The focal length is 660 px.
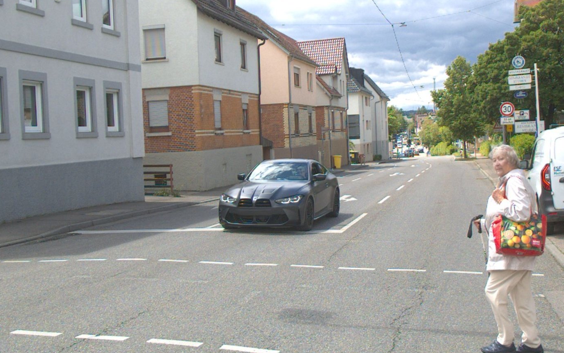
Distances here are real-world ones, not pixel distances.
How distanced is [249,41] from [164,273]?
2735cm

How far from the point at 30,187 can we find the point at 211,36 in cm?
1446

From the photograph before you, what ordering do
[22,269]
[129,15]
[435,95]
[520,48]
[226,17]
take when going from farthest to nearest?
[435,95], [520,48], [226,17], [129,15], [22,269]

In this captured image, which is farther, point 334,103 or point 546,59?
point 334,103

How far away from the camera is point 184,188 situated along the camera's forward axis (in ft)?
93.8

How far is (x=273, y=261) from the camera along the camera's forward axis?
9849 mm

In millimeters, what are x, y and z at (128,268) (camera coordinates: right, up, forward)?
(-2141, -1224, 9329)

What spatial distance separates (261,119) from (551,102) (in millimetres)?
19094

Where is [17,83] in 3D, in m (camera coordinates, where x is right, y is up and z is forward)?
(-6.58, 2.20, 16.43)

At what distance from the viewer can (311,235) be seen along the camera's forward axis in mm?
12986

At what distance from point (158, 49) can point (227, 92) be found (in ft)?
14.1

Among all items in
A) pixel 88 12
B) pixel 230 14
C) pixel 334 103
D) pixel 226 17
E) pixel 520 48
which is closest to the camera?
pixel 88 12

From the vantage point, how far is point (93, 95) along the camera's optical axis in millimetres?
19930

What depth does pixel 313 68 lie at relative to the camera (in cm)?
5005

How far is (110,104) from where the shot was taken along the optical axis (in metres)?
21.6

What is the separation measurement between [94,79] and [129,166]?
320 cm

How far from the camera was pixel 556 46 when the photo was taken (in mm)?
43492

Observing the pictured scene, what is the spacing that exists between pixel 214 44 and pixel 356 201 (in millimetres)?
12462

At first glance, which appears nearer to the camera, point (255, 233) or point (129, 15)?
point (255, 233)

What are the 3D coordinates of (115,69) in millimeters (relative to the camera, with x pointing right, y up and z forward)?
(-5335, 3260, 21184)

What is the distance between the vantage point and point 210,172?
28862mm

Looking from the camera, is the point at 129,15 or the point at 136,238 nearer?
the point at 136,238

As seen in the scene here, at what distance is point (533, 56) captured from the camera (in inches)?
1693
